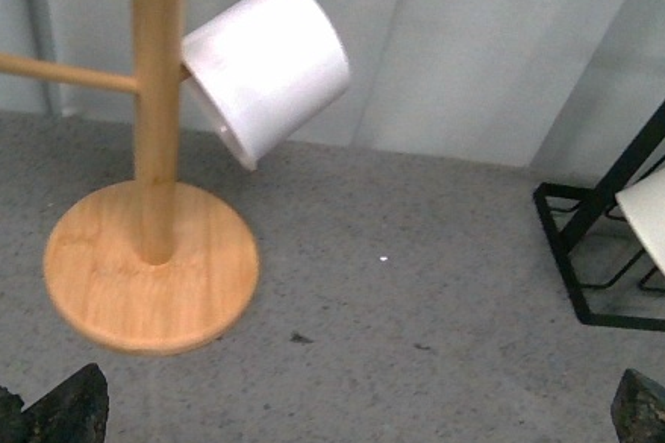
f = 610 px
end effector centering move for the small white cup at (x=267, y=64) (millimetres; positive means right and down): -23, -17
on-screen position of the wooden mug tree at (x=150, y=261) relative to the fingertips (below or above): above
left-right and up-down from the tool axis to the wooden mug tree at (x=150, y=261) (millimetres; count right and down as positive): -99, 106
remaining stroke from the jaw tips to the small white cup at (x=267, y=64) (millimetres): 208
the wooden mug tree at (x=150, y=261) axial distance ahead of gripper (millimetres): 247
